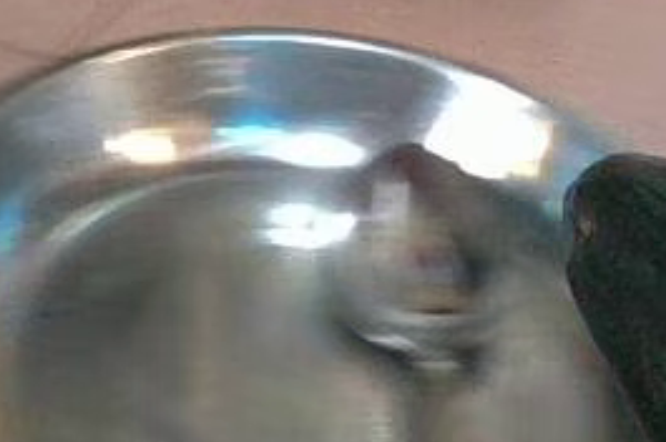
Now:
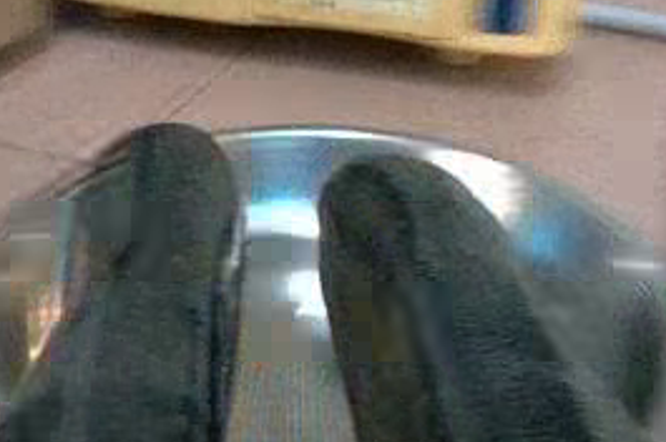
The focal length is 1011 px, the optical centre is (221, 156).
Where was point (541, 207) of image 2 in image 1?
[561, 138]
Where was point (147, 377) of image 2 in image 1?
on the gripper
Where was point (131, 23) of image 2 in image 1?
out of view
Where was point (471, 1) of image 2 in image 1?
out of view
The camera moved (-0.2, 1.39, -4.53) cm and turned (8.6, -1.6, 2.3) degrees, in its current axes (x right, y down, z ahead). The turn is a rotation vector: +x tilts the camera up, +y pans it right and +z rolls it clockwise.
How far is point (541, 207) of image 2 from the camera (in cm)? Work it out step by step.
Match in image 1: (561, 138)
Lens distortion: small
Without the rotation = (561, 138) rotated by (-8.6, 1.6, -2.3) degrees = (598, 277)
Parallax in y = 277 - 207 = 70 px
Pixels from centre = 277 - 156 = 121 px
Depth = (focal length · move down - pixels from centre · move ahead) / parallax = (1011 · 1.39 - 121 · (-4.53)) / 70 = (1405.29 - (-548.13)) / 70 = 1953.42 / 70 = 27.9 cm
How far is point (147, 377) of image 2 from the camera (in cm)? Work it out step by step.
Match in image 1: it moves with the camera, so can't triangulate
Depth ≈ 6.4 cm
